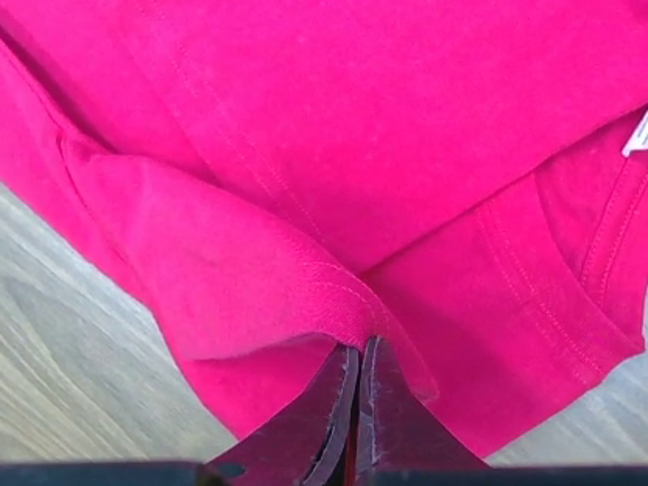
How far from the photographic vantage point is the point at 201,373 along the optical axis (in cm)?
26.1

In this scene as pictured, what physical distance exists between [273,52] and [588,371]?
18.9 centimetres

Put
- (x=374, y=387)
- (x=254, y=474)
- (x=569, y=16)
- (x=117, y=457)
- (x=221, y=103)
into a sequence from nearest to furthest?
(x=254, y=474) < (x=374, y=387) < (x=569, y=16) < (x=221, y=103) < (x=117, y=457)

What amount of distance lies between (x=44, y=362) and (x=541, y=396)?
0.23 m

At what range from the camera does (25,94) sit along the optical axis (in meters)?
0.30

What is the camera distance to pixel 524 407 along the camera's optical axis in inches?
9.70

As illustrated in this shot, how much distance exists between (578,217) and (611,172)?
2.2cm

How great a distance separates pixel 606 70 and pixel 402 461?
0.698 feet

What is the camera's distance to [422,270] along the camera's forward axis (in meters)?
0.26

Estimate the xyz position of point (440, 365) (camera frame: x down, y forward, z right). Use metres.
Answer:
(0.052, 0.255, 0.049)

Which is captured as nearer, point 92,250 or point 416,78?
point 416,78

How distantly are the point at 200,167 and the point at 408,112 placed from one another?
96mm

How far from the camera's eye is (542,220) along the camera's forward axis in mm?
245

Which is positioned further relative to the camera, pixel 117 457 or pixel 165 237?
pixel 117 457

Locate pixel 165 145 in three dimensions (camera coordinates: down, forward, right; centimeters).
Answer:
(-4.4, 29.0, -7.1)

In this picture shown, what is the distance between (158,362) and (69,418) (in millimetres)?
55

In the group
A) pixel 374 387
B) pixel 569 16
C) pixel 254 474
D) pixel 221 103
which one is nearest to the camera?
pixel 254 474

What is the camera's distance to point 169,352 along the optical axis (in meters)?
0.29

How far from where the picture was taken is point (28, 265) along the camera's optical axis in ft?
1.03

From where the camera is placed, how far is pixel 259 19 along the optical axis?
275 millimetres

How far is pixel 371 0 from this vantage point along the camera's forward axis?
0.27 metres

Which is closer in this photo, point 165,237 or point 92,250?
point 165,237

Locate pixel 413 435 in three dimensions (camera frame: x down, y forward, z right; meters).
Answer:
(0.027, 0.085, 0.013)
